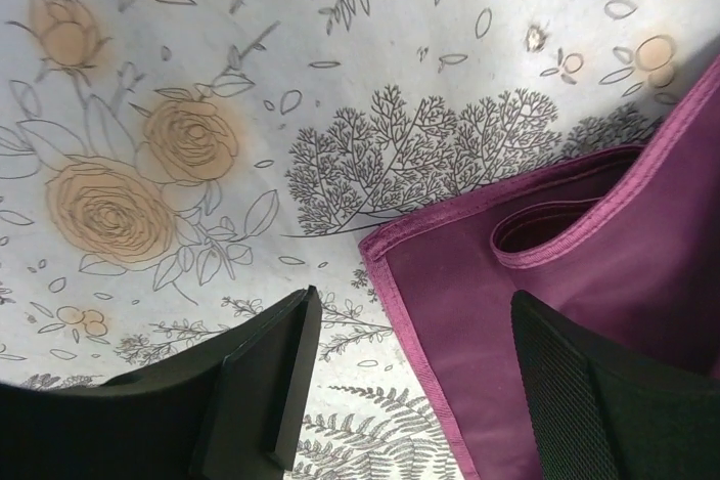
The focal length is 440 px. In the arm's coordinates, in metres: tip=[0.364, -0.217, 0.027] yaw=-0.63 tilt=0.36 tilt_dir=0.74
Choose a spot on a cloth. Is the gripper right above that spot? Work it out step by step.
Cloth: at (223, 126)
Where the gripper would land: (410, 270)
Error right in the image: about -0.057 m
Error up in the image: about 0.054 m
Image right, in the arm's axes = (cos(yaw), sin(yaw)) = (cos(-0.63), sin(-0.63)) = (0.808, -0.589)
Image up, in the arm's axes = (-sin(yaw), cos(yaw)) = (0.589, 0.808)
Move = error right * image right + error up * image up = -0.057 * (0.808, -0.589) + 0.054 * (0.589, 0.808) = (-0.014, 0.077) m
Goal = tip + move = (0.364, -0.217) + (-0.014, 0.077) = (0.350, -0.140) m
Length of the move = sqrt((-0.014)^2 + 0.077^2) = 0.078 m
Lined up (within 0.02 m)? 0.078 >= 0.02, so no
